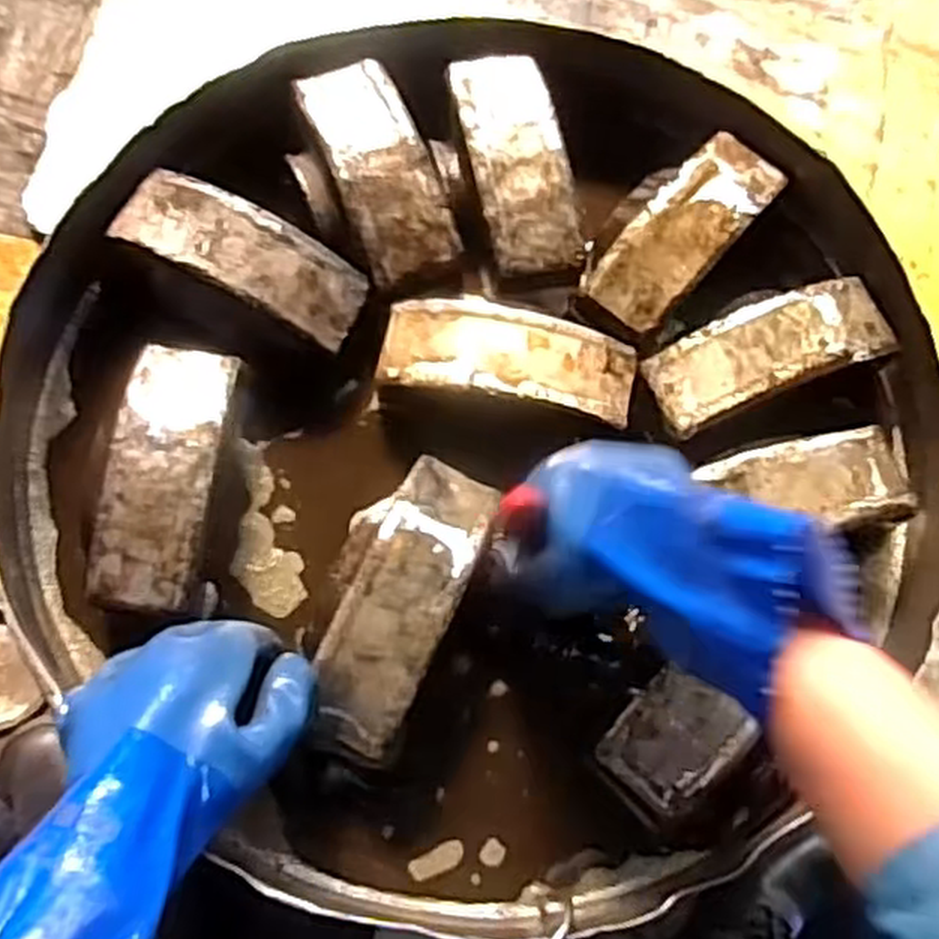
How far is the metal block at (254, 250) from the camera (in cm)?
60.5
